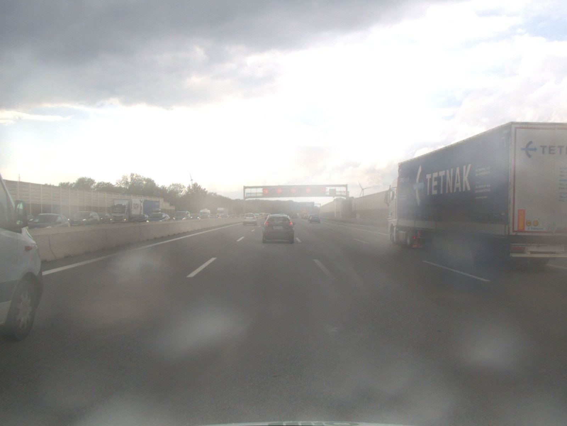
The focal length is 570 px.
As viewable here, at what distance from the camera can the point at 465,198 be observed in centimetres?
1977

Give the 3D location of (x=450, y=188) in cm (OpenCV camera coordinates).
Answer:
(619, -85, 2114)

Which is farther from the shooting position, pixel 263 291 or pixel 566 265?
pixel 566 265

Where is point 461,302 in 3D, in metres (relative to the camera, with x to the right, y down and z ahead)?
(3.10, 1.49, 10.00)

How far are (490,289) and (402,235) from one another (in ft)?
56.4

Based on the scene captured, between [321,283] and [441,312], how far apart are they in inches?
153

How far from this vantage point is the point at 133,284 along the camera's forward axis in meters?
12.1

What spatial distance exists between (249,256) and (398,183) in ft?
41.5

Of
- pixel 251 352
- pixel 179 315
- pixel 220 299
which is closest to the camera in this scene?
pixel 251 352

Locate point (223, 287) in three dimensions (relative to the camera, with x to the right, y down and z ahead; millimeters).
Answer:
(-1251, 1461, 11836)

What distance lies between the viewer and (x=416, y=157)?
26.1 meters

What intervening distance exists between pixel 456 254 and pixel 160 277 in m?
11.4

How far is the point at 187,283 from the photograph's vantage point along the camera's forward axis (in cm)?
1240

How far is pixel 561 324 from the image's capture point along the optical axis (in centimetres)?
822

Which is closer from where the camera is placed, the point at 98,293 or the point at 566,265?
the point at 98,293

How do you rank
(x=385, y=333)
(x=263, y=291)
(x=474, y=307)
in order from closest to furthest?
1. (x=385, y=333)
2. (x=474, y=307)
3. (x=263, y=291)

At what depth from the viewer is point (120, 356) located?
606cm

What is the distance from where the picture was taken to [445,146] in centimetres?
2191

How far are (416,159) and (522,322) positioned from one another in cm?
1833

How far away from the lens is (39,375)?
214 inches

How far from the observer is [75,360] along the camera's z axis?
234 inches

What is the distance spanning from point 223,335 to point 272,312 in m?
1.91

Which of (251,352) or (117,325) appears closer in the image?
(251,352)
